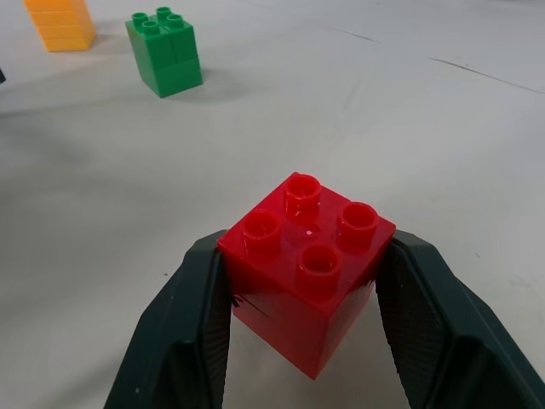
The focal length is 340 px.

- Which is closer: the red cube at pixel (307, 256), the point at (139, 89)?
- the red cube at pixel (307, 256)
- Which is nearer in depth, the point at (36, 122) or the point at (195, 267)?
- the point at (195, 267)
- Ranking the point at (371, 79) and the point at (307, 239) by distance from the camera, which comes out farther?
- the point at (371, 79)
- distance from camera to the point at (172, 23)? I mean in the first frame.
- 19.5 centimetres
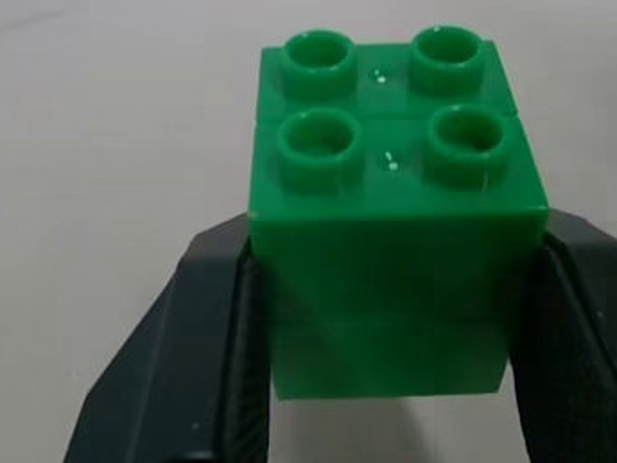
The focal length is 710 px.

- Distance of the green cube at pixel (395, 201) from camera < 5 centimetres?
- no
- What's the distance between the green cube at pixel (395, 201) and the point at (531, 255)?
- 1.7 centimetres
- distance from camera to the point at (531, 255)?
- 8.0 centimetres
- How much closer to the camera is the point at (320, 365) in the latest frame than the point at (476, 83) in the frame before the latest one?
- 12.4 centimetres
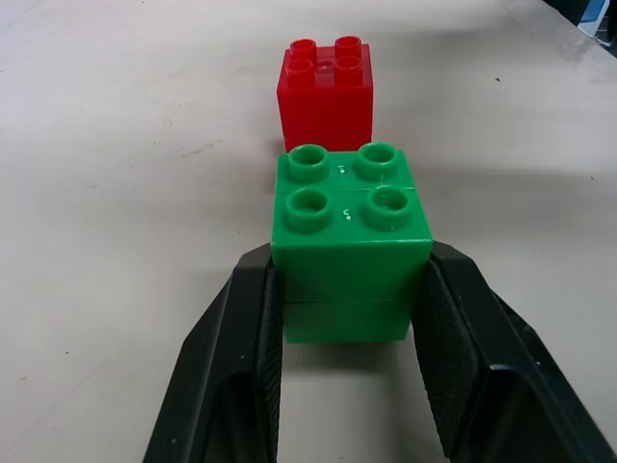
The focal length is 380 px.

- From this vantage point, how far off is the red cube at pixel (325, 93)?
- 12.6 centimetres
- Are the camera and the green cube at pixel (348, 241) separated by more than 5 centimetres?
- yes
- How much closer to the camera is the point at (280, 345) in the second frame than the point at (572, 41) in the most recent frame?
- 12.8 centimetres
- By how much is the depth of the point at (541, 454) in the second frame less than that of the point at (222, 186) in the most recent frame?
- 7.2 centimetres
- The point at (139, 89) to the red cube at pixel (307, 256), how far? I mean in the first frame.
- 19.7 centimetres
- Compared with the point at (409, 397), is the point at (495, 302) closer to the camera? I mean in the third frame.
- yes
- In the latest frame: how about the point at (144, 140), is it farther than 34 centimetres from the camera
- no
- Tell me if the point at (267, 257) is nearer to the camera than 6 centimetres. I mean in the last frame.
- no
